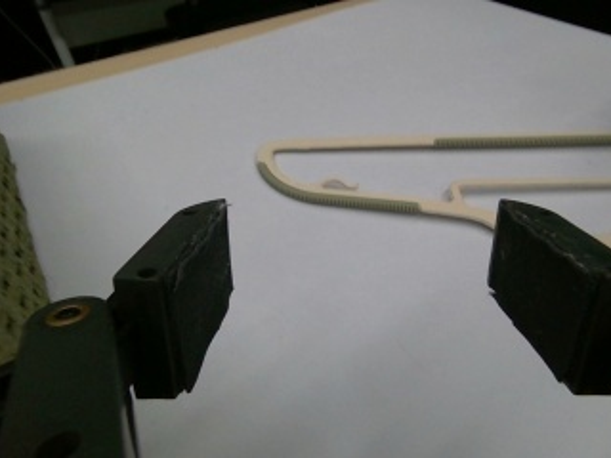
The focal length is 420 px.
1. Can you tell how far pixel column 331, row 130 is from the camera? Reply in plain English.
From the viewpoint of this photo, pixel column 331, row 130 is 0.333 m away.
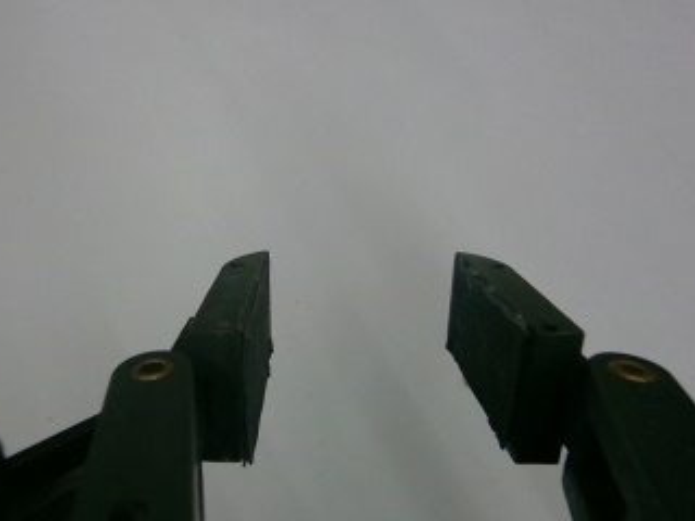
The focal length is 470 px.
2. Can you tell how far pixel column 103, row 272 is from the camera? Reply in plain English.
From the viewpoint of this photo, pixel column 103, row 272 is 0.211 m away.
